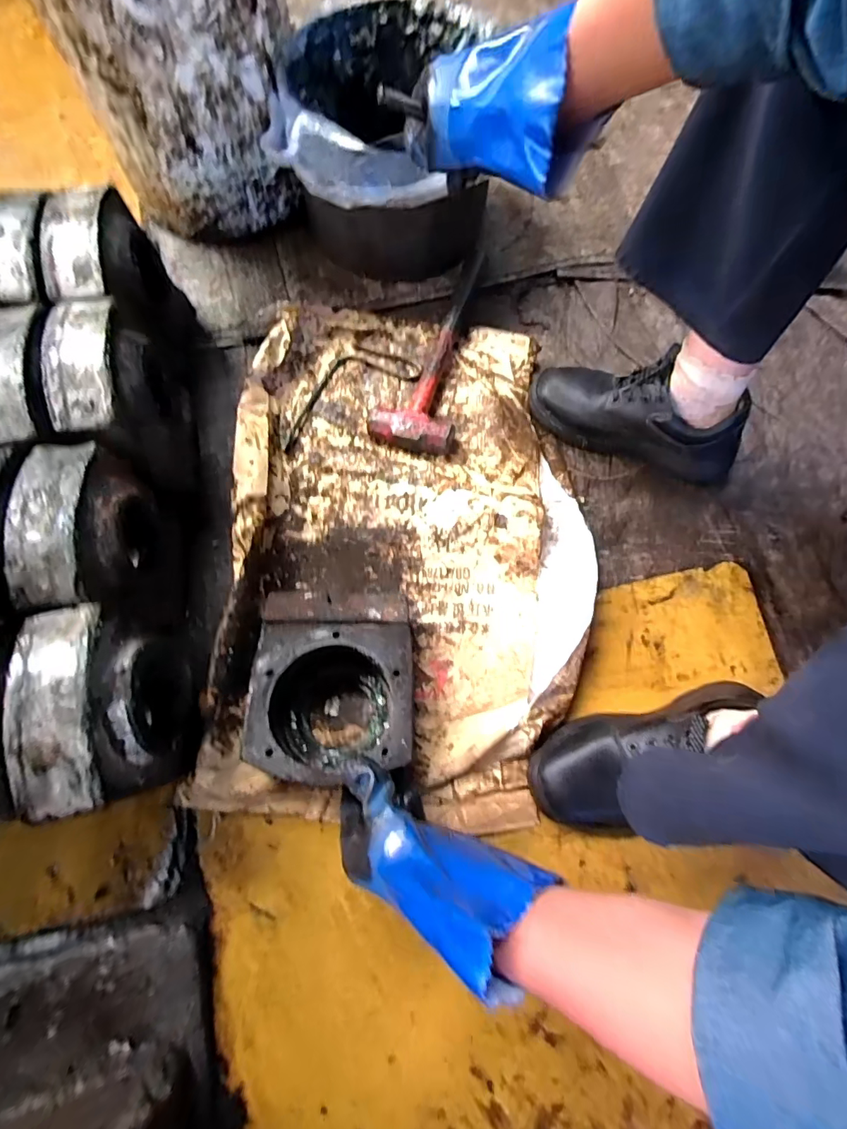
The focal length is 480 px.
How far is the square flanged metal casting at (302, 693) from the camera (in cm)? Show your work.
Edges: (327, 596), (327, 787)
Real size ≈ 20.1 cm
Size in pixels = 787 - 596 = 191 px
Depth = focal length * real size / size in pixels = 480 * 20.1 / 191 = 50.5 cm
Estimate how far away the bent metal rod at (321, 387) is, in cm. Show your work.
Edges: (284, 443), (421, 368)
Real size ≈ 22.1 cm
Size in pixels = sqrt((421 - 284)^2 + (443 - 368)^2) = 156 px
Depth = focal length * real size / size in pixels = 480 * 22.1 / 156 = 68.0 cm
